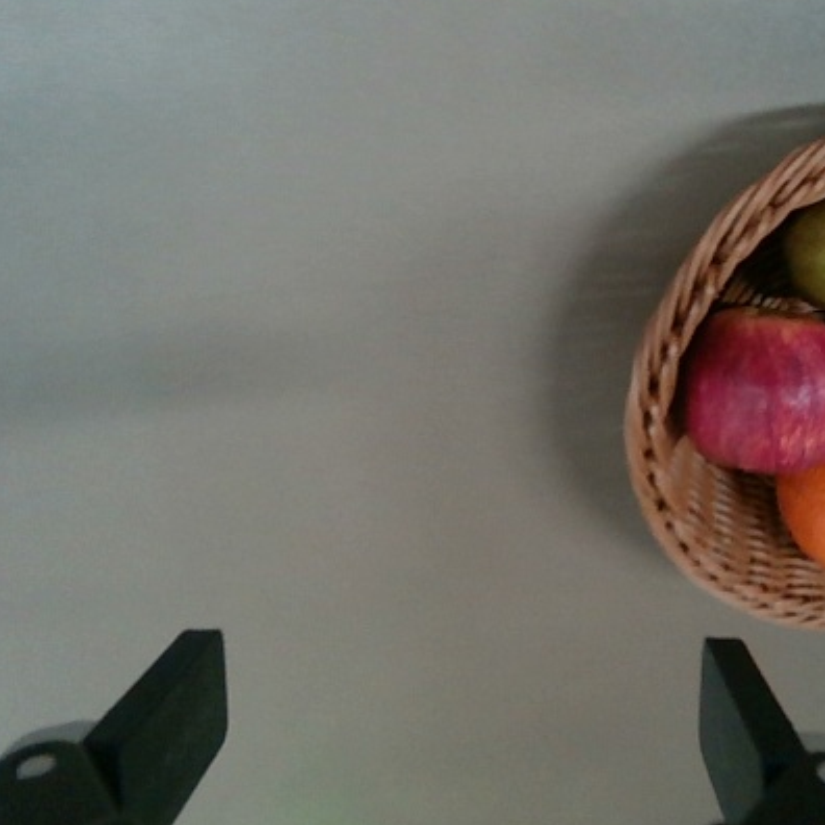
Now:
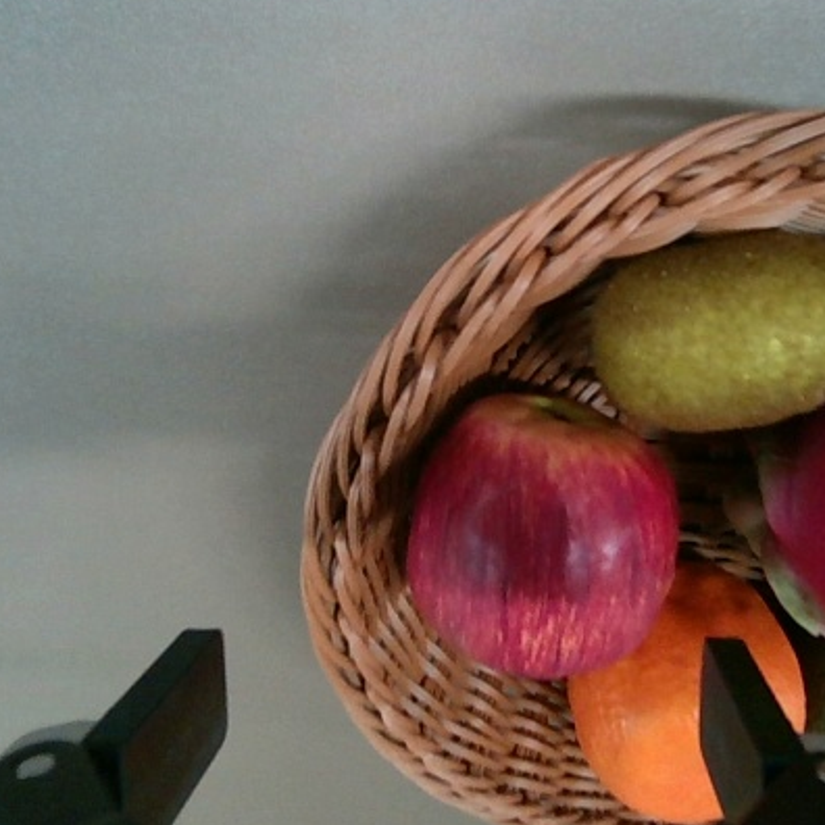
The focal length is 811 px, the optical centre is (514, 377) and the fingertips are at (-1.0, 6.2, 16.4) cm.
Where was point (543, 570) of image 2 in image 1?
[791, 396]
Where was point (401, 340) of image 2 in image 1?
[692, 269]
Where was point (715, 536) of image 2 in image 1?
out of view
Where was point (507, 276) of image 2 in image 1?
[752, 223]
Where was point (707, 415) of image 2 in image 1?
out of view
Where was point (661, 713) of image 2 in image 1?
out of view
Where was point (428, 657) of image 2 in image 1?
[690, 495]
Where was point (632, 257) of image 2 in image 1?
[807, 206]
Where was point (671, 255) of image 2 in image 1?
out of view
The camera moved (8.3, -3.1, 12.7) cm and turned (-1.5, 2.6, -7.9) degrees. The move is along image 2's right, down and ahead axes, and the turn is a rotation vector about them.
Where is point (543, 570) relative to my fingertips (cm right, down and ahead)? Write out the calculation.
Same point in image 1: (791, 396)
Lens distortion: small
Without the rotation = (791, 396) rotated by (1.5, -2.6, 7.9) degrees = (747, 410)
Shift in x = 747 − 543 = 204 px
Pixels from centre = 747 − 514 = 233 px
Depth = (focal length × move right − pixels from centre × move ahead) / shift = (811 × 8.3 − 233 × 12.7) / 204 = (6731.3 − 2959.1) / 204 = 3772.2 / 204 = 18.5 cm
Right of the camera = (x − centre x) × depth / focal length = (543 − 514) × 18.5 / 811 = 0.7 cm
Down from the camera = (y − centre y) × depth / focal length = (570 − 377) × 18.5 / 811 = 4.4 cm
From the fingertips = (right, down, depth) − fingertips = (0.7, 4.4, 18.5) − (-1.0, 6.2, 16.4) = (1.7, -1.8, 2.1) cm
Between the fingers? no
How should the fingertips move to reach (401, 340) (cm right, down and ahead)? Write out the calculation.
Same point in image 1: (692, 269)
Lens distortion: small
Without the rotation = (692, 269) rotated by (1.5, -2.6, 7.9) degrees = (669, 271)
Shift in x = 669 − 401 = 268 px
Pixels from centre = 669 − 514 = 155 px
Depth = (focal length × move right − pixels from centre × move ahead) / shift = (811 × 8.3 − 155 × 12.7) / 268 = (6731.3 − 1968.5) / 268 = 4762.8 / 268 = 17.8 cm
Right of the camera = (x − centre x) × depth / focal length = (401 − 514) × 17.8 / 811 = -2.5 cm
Down from the camera = (y − centre y) × depth / focal length = (340 − 377) × 17.8 / 811 = -0.8 cm
From the fingertips = (right, down, depth) − fingertips = (-2.5, -0.8, 17.8) − (-1.0, 6.2, 16.4) = (-1.5, -7.0, 1.4) cm
Between the fingers? no
